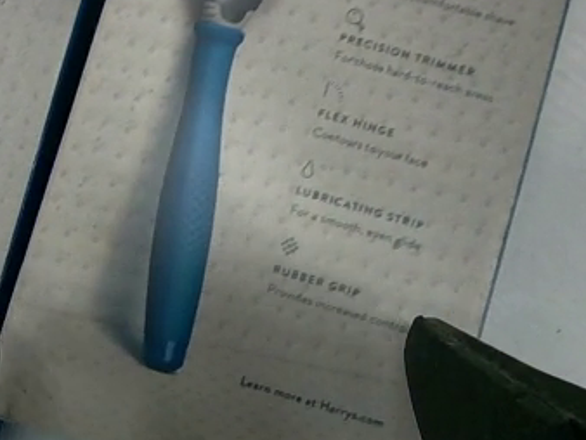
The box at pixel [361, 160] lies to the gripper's right.
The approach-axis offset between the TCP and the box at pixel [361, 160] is 1.5in.
